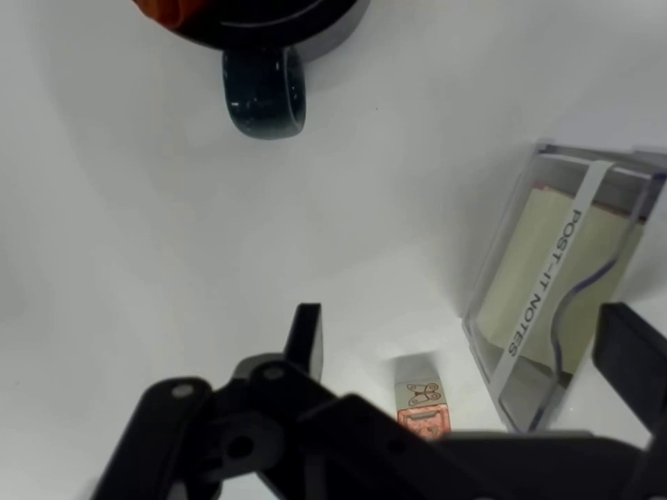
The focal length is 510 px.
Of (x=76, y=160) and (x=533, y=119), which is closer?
(x=533, y=119)

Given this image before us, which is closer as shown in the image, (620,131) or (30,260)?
(620,131)

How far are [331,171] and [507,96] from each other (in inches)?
4.11

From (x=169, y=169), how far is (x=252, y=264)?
71 millimetres

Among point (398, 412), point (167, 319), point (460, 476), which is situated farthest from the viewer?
point (167, 319)

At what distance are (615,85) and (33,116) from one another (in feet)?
1.039

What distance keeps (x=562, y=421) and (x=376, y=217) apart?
0.157 m

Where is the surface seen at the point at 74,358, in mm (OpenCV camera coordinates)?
(-162, 68, 330)

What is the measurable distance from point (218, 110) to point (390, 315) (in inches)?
6.10

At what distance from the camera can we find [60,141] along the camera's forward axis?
29.3cm

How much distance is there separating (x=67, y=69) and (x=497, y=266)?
258mm

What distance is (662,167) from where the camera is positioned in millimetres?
155

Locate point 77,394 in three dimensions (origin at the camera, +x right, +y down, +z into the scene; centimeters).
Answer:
(-16.3, 9.3, 33.7)

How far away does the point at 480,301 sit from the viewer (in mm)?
295

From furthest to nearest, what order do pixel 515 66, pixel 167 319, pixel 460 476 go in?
pixel 167 319
pixel 515 66
pixel 460 476

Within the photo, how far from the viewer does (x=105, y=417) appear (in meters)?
0.341

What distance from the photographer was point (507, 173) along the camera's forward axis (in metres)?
0.284

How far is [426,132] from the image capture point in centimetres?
28.0

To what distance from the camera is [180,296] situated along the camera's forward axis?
31.5 cm

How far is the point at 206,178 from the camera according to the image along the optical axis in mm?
294

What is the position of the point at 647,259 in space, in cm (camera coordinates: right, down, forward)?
(9.9, 0.3, 15.4)

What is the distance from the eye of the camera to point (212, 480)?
11.4 centimetres
